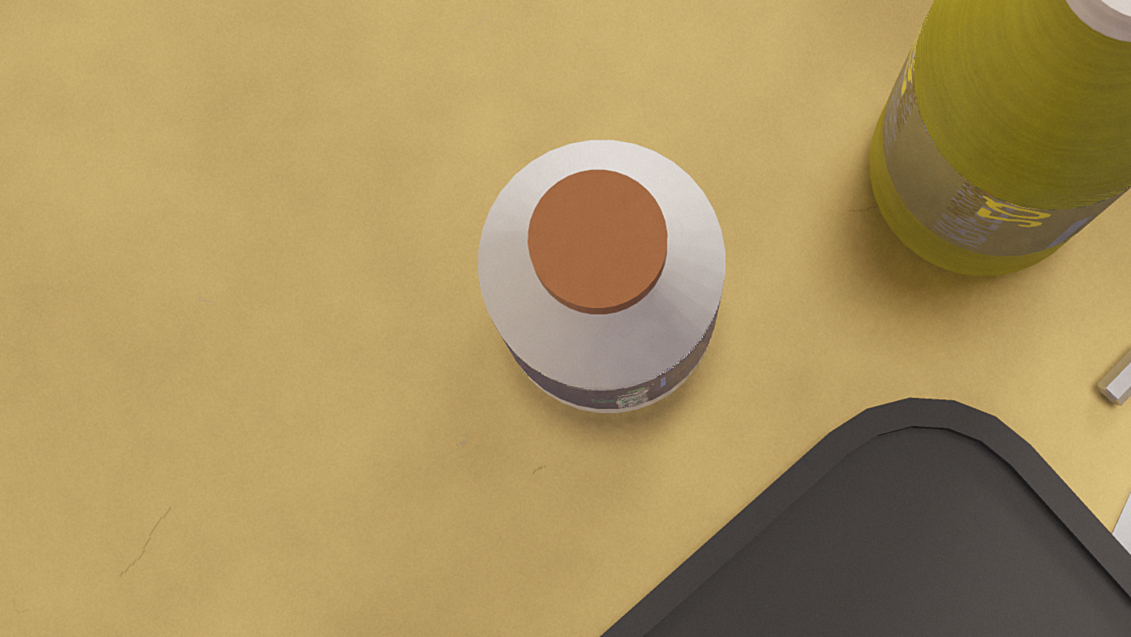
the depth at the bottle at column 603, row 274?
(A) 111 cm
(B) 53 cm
B
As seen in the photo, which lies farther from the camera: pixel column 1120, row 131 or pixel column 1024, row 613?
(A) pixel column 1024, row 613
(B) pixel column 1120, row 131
A
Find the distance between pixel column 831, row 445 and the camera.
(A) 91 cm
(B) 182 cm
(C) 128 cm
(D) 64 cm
D
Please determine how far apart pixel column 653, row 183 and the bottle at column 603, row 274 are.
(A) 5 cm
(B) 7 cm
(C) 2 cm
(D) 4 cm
D
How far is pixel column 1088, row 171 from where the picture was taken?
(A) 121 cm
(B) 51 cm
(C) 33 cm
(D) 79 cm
B
